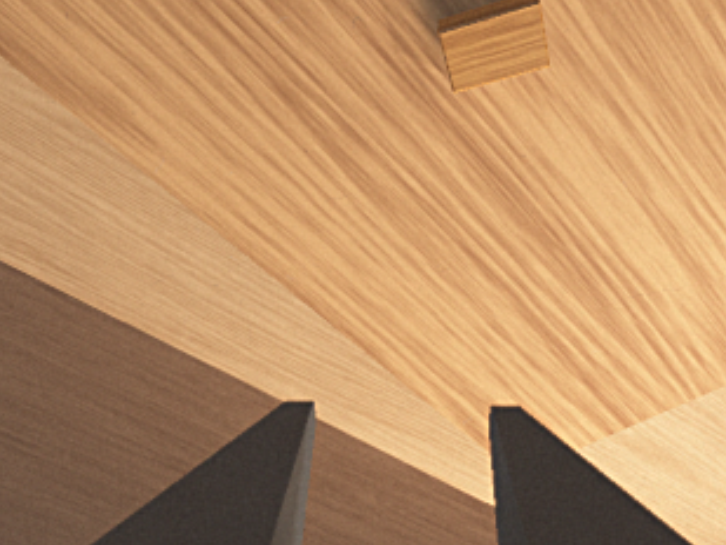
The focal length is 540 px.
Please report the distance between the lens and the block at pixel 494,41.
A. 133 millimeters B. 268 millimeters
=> B
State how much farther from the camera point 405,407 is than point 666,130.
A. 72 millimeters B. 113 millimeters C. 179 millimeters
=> C
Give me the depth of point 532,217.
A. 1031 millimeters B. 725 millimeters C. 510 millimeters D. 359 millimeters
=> D
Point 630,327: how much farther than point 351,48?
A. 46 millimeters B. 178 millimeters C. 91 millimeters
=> C
